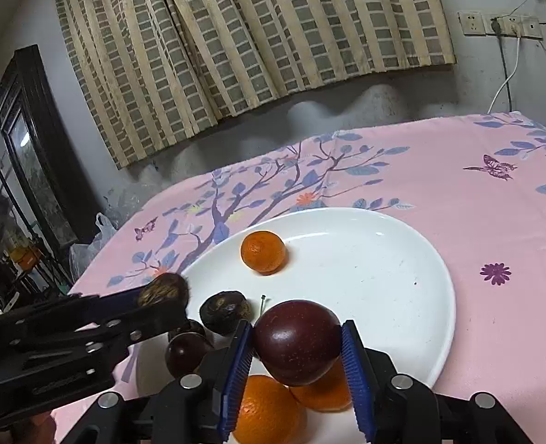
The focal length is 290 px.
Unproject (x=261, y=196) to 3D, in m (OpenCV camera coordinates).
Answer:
(-0.018, -0.039, 0.439)

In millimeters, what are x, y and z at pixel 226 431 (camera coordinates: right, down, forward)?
(-15, 57, 63)

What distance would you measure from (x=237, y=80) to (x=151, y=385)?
2.801ft

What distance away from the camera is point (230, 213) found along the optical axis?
0.433 metres

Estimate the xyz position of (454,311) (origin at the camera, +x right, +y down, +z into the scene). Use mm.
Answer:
(106, 50, 136)

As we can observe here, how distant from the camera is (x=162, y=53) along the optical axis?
836 millimetres

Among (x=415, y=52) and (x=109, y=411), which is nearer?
(x=109, y=411)

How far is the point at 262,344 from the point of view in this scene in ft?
0.366

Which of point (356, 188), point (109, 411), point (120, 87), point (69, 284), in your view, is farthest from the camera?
point (69, 284)

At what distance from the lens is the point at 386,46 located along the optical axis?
0.634 meters

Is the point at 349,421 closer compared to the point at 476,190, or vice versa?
the point at 349,421

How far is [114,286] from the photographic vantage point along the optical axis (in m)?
0.405

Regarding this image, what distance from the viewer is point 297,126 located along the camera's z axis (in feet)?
3.271

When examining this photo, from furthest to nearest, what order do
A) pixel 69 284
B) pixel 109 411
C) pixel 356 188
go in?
pixel 69 284 > pixel 356 188 > pixel 109 411

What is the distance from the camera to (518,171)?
9.98 inches

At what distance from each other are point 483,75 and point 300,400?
107.2cm

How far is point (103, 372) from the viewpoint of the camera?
3.54 inches

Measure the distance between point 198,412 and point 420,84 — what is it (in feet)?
3.363

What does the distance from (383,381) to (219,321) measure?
0.168m

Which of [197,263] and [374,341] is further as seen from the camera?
[197,263]

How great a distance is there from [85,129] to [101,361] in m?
1.610

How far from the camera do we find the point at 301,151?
53.5 cm

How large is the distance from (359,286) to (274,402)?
13.0 cm
